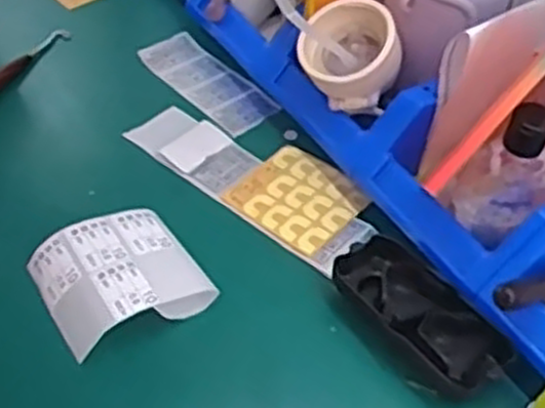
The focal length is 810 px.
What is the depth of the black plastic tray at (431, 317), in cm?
48.1
